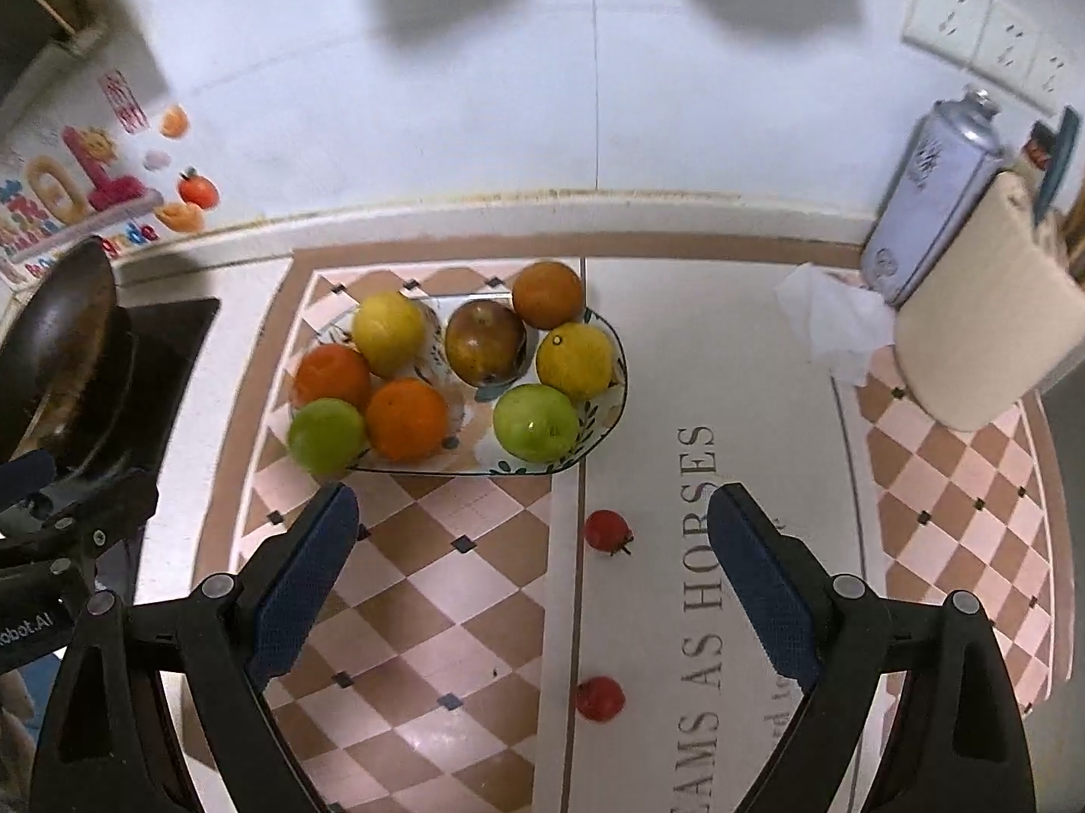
the orange seen at (404,416) breadth = 59 mm.
depth to the plate = 341 mm.
the yellow lemon seen at (574,361) distance from viewpoint = 316 mm.
depth to the orange seen at (404,416) = 312 mm.
